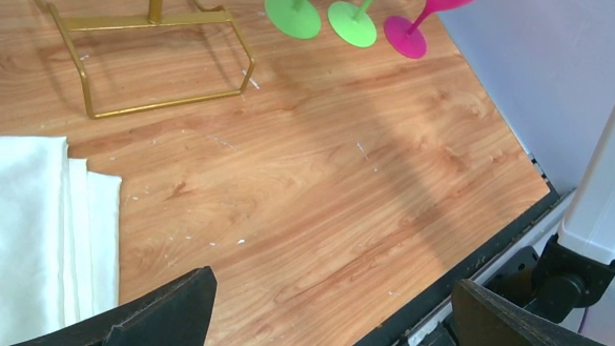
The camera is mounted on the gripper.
Query: How far forward along the gripper's axis does the white cloth seen at (53, 208) sit relative to the gripper's fingertips?
Result: 11.6 cm
Query: Which way is the white cloth seen at (53, 208), left or right of the gripper jaws?
Result: Left
